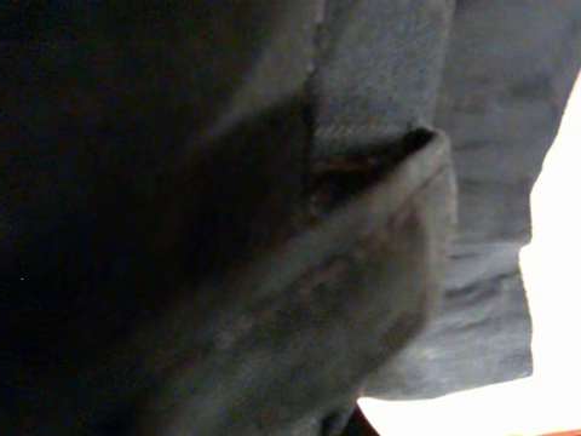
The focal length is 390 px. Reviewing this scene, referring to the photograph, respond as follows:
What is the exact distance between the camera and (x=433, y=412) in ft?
0.986

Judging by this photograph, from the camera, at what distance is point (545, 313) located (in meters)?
0.254

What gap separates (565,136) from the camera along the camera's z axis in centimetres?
19.5

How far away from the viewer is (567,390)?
29.3cm

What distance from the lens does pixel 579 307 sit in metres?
0.252

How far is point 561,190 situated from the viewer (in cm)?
21.0

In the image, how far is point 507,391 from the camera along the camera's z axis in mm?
291
